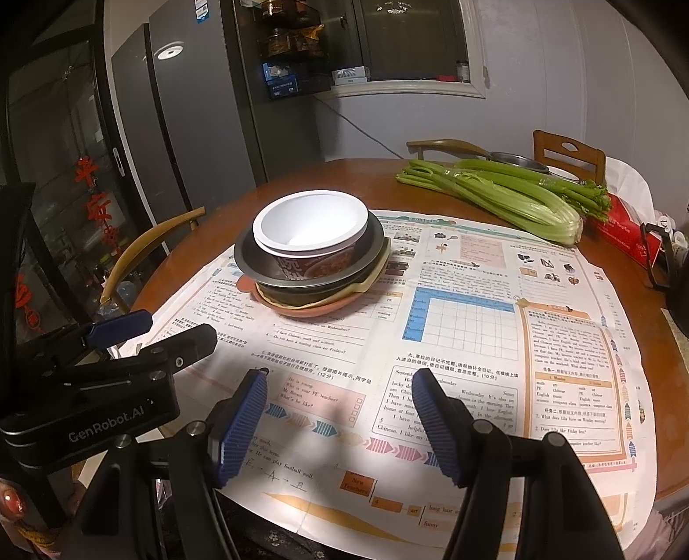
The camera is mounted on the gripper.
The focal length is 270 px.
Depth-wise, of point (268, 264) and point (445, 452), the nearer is point (445, 452).
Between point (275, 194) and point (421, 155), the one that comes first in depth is point (275, 194).
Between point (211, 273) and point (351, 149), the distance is 135 centimeters.
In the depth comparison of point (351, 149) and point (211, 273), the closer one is point (211, 273).
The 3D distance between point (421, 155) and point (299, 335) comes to 139 centimeters.
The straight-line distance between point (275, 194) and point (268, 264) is 40 centimeters.
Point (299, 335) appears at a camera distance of 24 centimeters.
